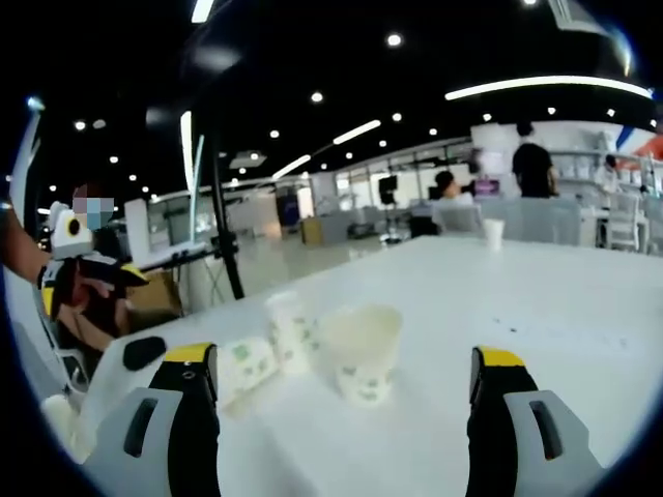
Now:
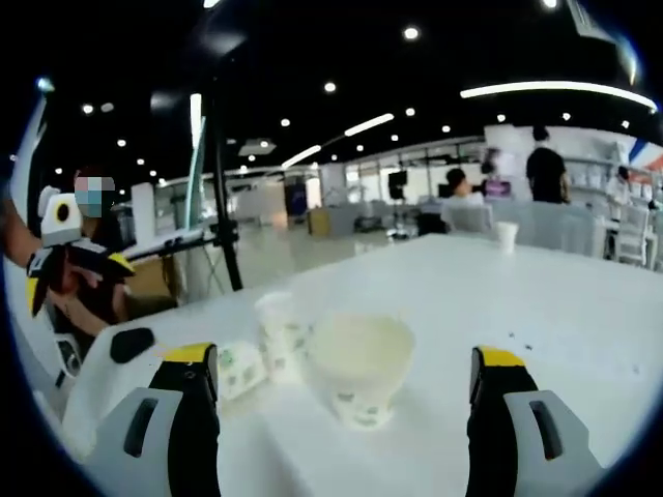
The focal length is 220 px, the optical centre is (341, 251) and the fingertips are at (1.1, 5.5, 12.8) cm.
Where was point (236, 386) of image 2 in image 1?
[252, 377]
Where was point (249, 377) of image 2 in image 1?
[262, 368]
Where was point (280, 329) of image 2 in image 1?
[289, 323]
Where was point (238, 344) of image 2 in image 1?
[249, 339]
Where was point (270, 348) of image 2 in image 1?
[280, 341]
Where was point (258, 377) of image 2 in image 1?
[270, 368]
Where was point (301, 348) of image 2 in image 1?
[308, 339]
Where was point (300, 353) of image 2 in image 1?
[308, 344]
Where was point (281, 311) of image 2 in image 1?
[289, 307]
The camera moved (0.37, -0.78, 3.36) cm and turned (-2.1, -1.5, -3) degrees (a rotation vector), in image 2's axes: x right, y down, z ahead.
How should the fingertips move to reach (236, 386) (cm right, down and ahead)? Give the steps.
In image 1: (252, 377)
Lens distortion: too large to triangulate
Depth by eye ≈ 15.9 cm
Right of the camera ≈ -9.8 cm
Down from the camera ≈ 12.6 cm
Offset = (right, down, depth) - fingertips = (-9.8, 12.6, 15.9) - (1.1, 5.5, 12.8) = (-10.9, 7.1, 3.1) cm
If I closed now, would that point be between the fingertips? no
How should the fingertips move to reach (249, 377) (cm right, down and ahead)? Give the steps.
In image 1: (262, 368)
Lens distortion: too large to triangulate
Depth by eye ≈ 17.6 cm
Right of the camera ≈ -9.1 cm
Down from the camera ≈ 12.4 cm
Offset = (right, down, depth) - fingertips = (-9.1, 12.4, 17.6) - (1.1, 5.5, 12.8) = (-10.2, 6.9, 4.8) cm
If I closed now, would that point be between the fingertips? no
